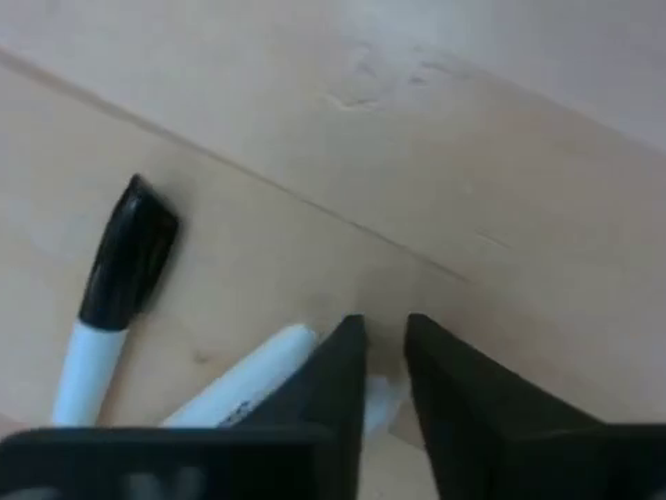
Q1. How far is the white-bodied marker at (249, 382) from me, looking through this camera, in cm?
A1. ~10.5 centimeters

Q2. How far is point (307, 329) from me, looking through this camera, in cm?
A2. ~10.6 centimeters

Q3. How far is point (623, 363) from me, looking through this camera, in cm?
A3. ~9.8 centimeters

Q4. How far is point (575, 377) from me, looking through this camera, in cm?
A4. ~10.0 centimeters

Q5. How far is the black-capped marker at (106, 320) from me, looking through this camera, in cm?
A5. ~10.5 centimeters

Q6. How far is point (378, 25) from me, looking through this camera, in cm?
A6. ~9.6 centimeters

